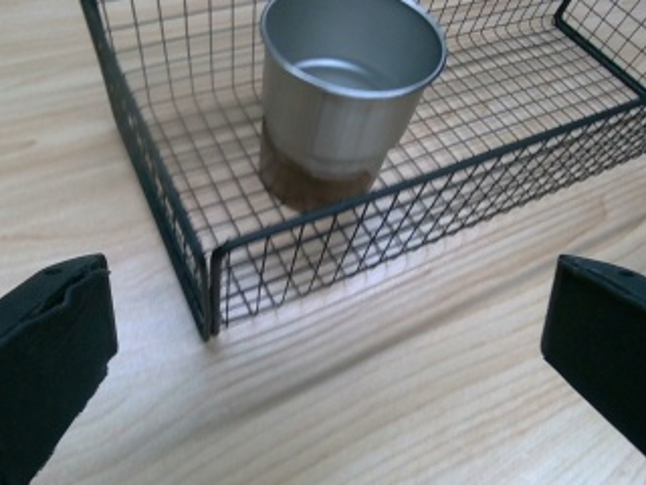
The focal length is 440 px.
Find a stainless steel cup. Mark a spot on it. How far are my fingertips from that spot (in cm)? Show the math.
Where the fingertips would meet: at (320, 271), depth ~ 11.4 cm
Stainless steel cup: at (356, 51), depth ~ 22.6 cm
Forward = object depth - fingertip depth = 22.6 - 11.4 = 11.2 cm
Right of the fingertips ~ 2.8 cm
Down from the fingertips ~ -10.7 cm
Distance = sqrt(forward**2 + right**2 + down**2) = sqrt(11.2**2 + 2.8**2 + (-10.7)**2) = 15.7 cm
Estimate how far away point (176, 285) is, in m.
0.208
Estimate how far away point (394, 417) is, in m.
0.189
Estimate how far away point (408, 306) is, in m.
0.216
